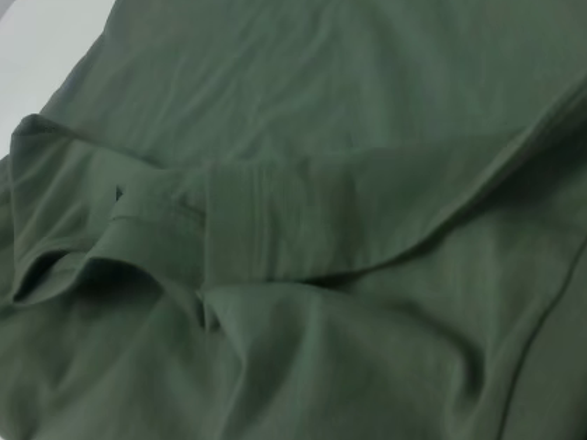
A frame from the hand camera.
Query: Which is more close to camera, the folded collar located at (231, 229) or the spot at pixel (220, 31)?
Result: folded collar located at (231, 229)
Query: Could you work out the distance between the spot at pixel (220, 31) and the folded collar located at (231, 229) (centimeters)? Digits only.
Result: 19.1
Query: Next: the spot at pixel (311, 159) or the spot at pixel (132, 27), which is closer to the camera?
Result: spot at pixel (311, 159)
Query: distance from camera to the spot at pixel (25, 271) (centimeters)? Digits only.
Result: 49.3
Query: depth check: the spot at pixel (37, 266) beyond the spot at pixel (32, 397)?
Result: yes
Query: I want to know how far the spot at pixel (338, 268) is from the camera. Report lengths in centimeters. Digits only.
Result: 32.5
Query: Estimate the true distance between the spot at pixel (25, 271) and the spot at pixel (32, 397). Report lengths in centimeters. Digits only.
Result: 10.1
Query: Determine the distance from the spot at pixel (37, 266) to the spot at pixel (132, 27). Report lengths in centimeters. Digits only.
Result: 22.4
